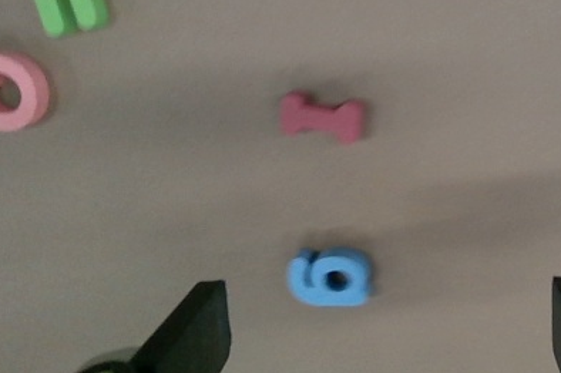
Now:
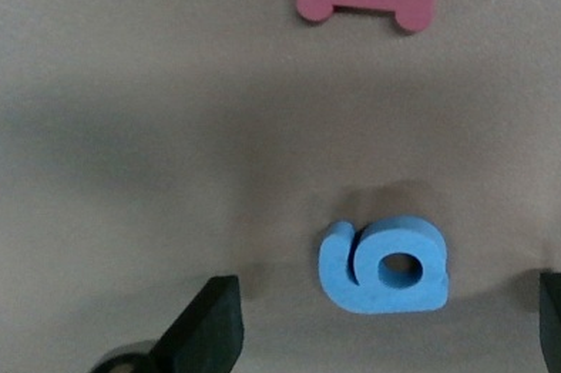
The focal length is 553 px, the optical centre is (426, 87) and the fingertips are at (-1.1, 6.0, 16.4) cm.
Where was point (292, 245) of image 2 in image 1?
[271, 261]
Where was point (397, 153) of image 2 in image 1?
[339, 210]
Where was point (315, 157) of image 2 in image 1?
[288, 210]
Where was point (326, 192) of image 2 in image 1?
[294, 232]
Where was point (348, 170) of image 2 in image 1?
[307, 219]
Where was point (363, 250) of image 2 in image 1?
[315, 268]
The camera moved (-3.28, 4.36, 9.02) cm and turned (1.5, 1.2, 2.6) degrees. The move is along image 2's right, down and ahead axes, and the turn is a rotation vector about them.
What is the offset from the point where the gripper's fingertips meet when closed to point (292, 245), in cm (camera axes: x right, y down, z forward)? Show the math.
In image 1: (271, 261)
Lens distortion: small
Corrected for the turn = (271, 261) rotated by (-1.5, -1.2, -2.6) degrees = (266, 285)
Disparity in y = 285 - 245 = 40 px
Pixels from centre = 285 - 87 = 198 px
Depth = (focal length × move down - pixels from centre × move ahead) / disparity = (553 × 4.36 - 198 × 9.02) / 40 = (2411.08 - 1785.96) / 40 = 625.12 / 40 = 15.6 cm
Right of the camera = (x - centre x) × depth / focal length = (292 - 426) × 15.6 / 553 = -3.8 cm
Down from the camera = (y - centre y) × depth / focal length = (245 - 87) × 15.6 / 553 = 4.5 cm
Offset = (right, down, depth) - fingertips = (-3.8, 4.5, 15.6) - (-1.1, 6.0, 16.4) = (-2.7, -1.5, -0.8) cm
Would the fingertips close on that exact spot? maybe
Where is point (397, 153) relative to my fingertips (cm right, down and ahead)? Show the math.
In image 1: (339, 210)
Lens distortion: small
Corrected for the turn = (339, 210) rotated by (-1.5, -1.2, -2.6) degrees = (333, 230)
Disparity in y = 230 - 153 = 77 px
Pixels from centre = 230 - 87 = 143 px
Depth = (focal length × move down - pixels from centre × move ahead) / disparity = (553 × 4.36 - 143 × 9.02) / 77 = (2411.08 - 1289.86) / 77 = 1121.22 / 77 = 14.6 cm
Right of the camera = (x - centre x) × depth / focal length = (397 - 426) × 14.6 / 553 = -0.8 cm
Down from the camera = (y - centre y) × depth / focal length = (153 - 87) × 14.6 / 553 = 1.7 cm
Offset = (right, down, depth) - fingertips = (-0.8, 1.7, 14.6) - (-1.1, 6.0, 16.4) = (0.3, -4.3, -1.8) cm
Would the fingertips close on that exact spot? no
